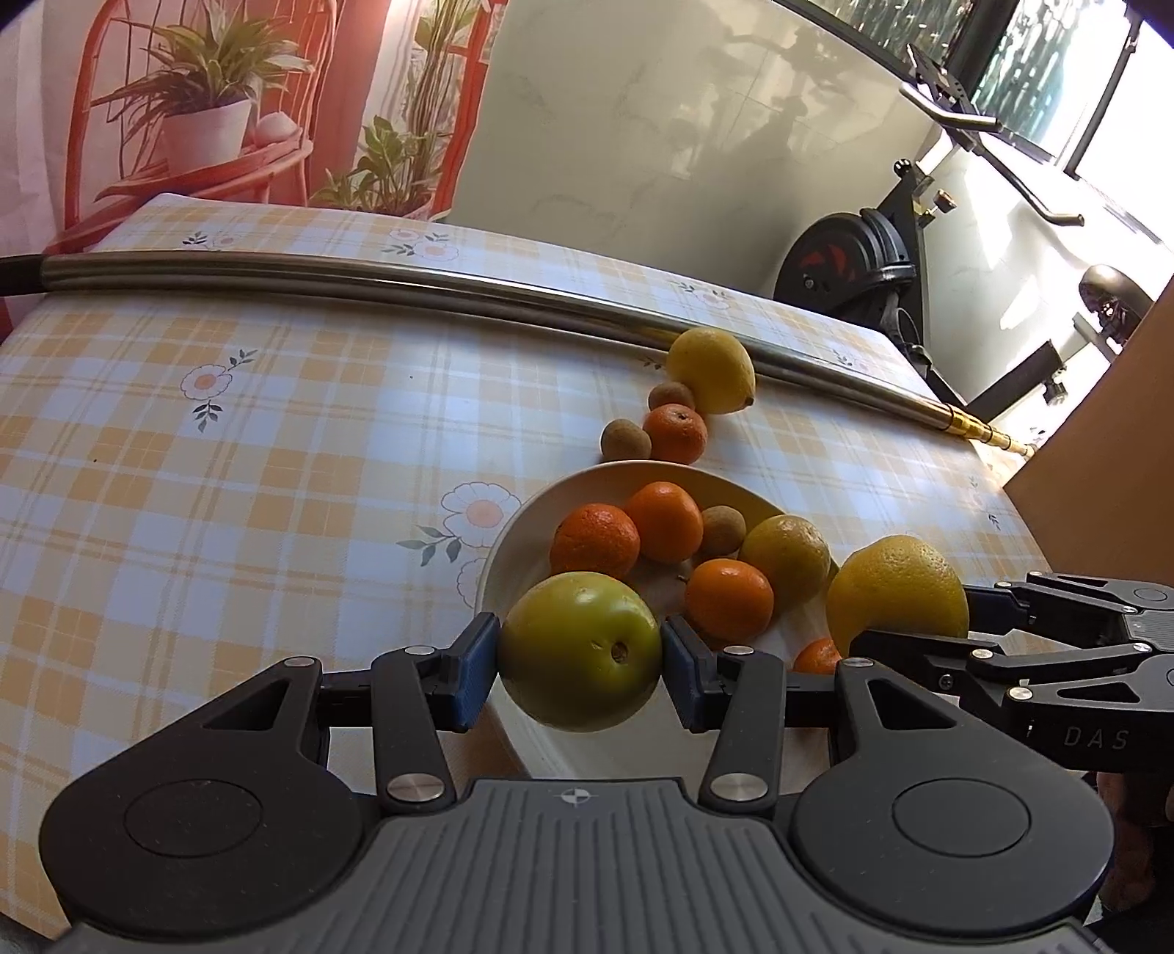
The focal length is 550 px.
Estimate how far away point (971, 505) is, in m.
0.426
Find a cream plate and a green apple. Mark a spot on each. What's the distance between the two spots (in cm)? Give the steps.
Cream plate: at (513, 547), depth ≈ 22.0 cm
Green apple: at (579, 649), depth ≈ 12.7 cm
Gap in the image plane ≈ 3.0 cm
Depth gap = 22.0 - 12.7 = 9.3 cm
Total distance = √(gap in the image plane² + depth gap²) = √(3.0² + 9.3²) = 9.8 cm
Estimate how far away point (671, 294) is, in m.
0.491
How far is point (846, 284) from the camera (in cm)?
116.4
